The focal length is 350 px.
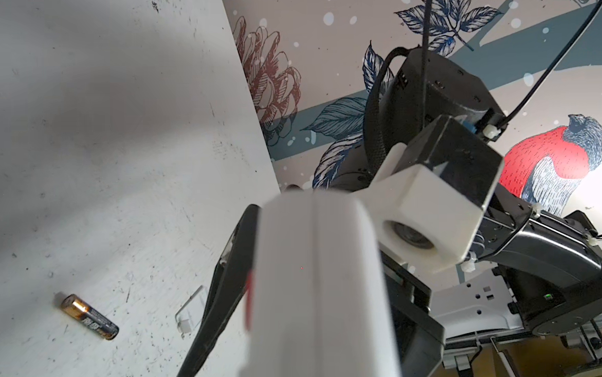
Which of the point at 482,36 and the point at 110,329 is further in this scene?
the point at 482,36

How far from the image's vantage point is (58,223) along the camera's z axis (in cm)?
23.6

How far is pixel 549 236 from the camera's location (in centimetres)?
32.1

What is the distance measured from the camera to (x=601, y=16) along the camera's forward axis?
2.060ft

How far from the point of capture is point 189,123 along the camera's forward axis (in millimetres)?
449

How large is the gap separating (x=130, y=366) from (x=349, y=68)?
640 mm

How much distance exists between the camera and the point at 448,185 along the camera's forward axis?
12.2cm

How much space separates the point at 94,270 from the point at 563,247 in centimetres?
40.4

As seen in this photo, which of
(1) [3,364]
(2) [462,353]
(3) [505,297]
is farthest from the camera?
(2) [462,353]

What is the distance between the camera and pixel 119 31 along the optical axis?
0.350m

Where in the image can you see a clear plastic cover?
(190,315)

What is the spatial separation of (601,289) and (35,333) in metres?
0.485

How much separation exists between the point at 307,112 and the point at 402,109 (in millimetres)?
577

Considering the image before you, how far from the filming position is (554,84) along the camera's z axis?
66.6 cm

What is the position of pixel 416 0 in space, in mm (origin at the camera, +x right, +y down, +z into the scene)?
(230, -348, 683)

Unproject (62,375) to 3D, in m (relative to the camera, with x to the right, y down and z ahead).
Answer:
(-0.146, 0.107, 0.215)

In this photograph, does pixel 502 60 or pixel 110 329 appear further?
pixel 502 60

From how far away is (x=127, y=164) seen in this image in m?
0.316
